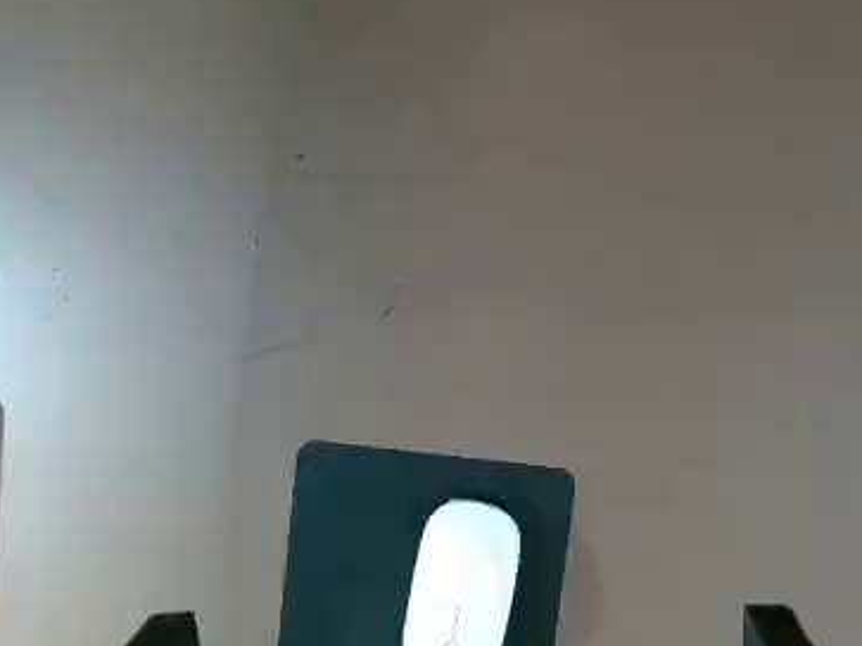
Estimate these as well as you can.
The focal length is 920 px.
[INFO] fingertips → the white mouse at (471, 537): 37.1 centimeters
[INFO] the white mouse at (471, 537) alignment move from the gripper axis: left by 2.6 centimeters, down by 12.5 centimeters
